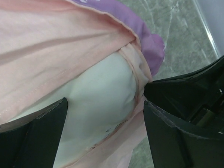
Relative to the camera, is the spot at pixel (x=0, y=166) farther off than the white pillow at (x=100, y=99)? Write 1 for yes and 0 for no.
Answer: 0
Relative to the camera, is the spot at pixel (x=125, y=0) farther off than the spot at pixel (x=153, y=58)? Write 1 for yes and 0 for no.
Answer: 1
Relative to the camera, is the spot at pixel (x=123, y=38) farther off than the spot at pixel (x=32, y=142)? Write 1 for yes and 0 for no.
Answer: 1
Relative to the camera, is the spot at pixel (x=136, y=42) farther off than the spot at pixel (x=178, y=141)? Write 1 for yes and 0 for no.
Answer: 1
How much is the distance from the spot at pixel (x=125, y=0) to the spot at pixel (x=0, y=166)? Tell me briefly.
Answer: Just about 44.7cm.
